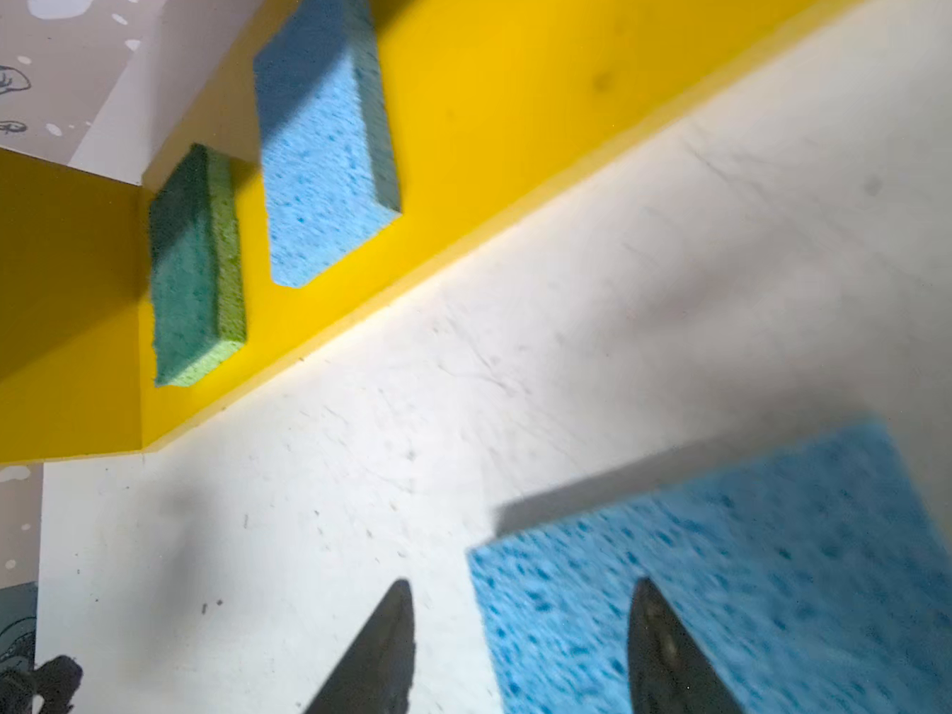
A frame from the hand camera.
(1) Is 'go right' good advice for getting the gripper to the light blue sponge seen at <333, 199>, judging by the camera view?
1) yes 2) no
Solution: 2
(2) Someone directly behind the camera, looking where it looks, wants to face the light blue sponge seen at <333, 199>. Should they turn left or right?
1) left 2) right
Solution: 1
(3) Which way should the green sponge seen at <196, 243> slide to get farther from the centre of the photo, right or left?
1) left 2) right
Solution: 1
